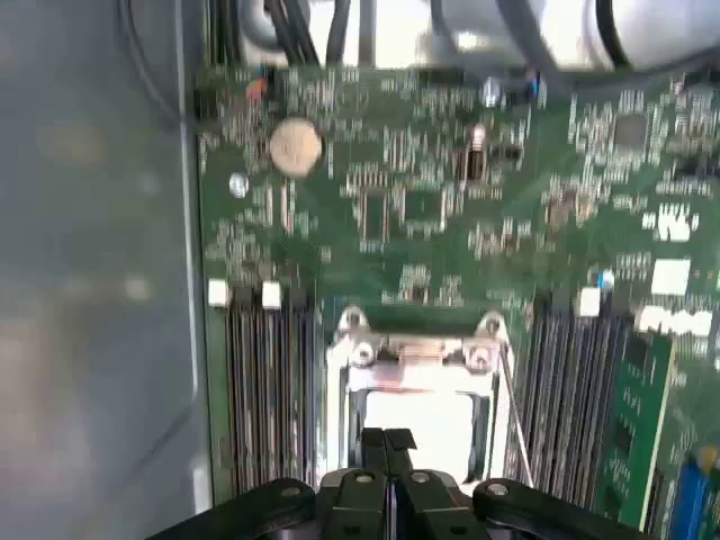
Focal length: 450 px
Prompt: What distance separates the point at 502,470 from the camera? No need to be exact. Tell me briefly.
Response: Somewhere near 191 mm.

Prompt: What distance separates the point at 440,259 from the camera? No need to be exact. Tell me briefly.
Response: Somewhere near 175 mm.

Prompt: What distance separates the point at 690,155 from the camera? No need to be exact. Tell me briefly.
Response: Somewhere near 164 mm.

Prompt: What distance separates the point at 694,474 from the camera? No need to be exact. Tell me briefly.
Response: Somewhere near 179 mm.

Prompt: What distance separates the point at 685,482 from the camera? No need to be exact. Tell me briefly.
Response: Somewhere near 181 mm.

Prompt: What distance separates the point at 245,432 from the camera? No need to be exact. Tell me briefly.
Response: Somewhere near 188 mm.

